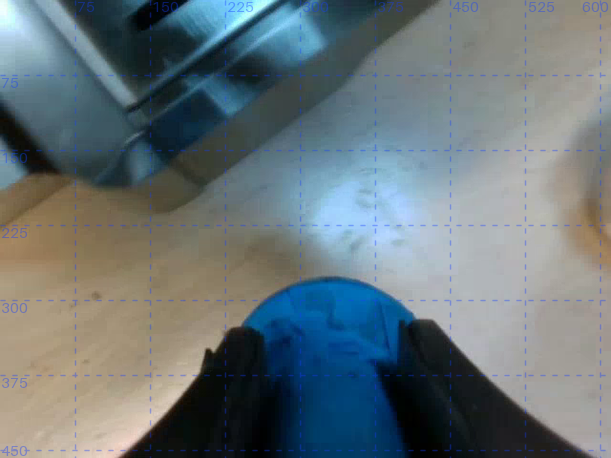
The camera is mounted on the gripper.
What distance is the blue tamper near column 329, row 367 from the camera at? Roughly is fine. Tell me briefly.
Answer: Looks like 11 centimeters.
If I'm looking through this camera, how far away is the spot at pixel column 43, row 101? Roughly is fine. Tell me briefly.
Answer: Somewhere near 14 centimeters.
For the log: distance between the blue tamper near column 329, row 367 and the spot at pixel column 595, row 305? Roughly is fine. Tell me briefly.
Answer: Just about 16 centimeters.
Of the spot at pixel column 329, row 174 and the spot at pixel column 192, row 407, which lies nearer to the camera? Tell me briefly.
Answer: Pretty sure it's the spot at pixel column 192, row 407.
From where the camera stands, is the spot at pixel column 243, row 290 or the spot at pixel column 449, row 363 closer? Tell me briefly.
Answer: The spot at pixel column 449, row 363 is in front.
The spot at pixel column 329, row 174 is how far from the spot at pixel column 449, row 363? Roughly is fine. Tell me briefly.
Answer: My estimate is 12 centimeters.
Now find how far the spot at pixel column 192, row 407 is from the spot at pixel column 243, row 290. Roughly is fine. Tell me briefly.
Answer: My estimate is 12 centimeters.
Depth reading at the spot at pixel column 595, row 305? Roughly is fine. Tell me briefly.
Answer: It's 23 centimeters away.
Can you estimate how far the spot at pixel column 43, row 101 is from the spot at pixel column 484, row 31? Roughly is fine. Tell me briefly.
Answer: My estimate is 15 centimeters.
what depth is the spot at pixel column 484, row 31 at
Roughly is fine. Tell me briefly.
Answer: About 21 centimeters from the camera.
